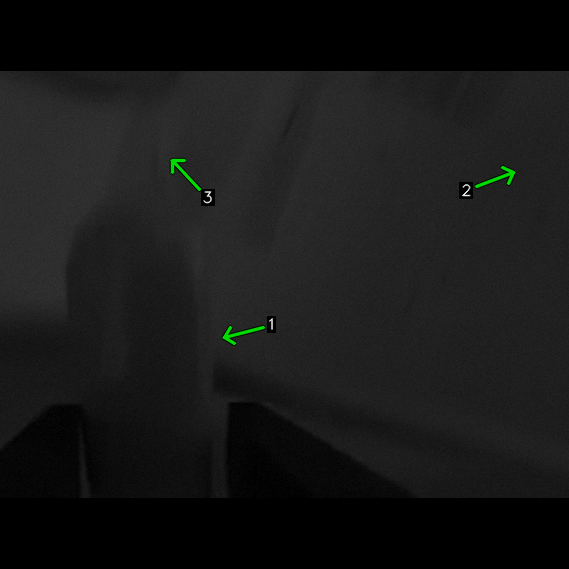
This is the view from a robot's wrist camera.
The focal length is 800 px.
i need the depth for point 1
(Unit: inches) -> 7.5 in
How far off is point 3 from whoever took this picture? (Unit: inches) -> 7.8 in
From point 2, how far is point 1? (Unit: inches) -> 3.3 in
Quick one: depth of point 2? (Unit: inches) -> 8.5 in
